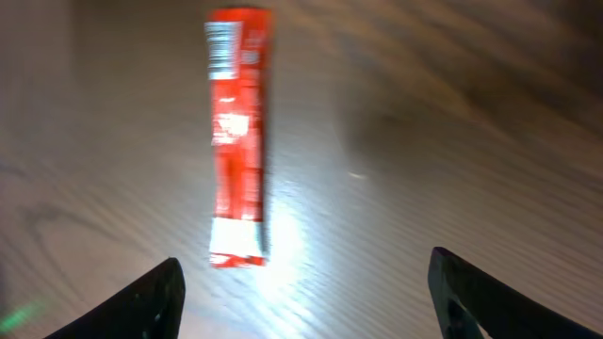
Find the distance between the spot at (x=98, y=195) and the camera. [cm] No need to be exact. 23
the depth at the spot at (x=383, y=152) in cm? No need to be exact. 17
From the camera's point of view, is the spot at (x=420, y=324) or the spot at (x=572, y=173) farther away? spot at (x=420, y=324)
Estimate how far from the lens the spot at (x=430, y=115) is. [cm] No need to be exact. 16
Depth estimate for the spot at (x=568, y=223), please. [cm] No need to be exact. 15
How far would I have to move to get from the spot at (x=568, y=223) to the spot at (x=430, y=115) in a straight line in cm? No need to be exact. 8
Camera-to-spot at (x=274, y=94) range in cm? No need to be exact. 18
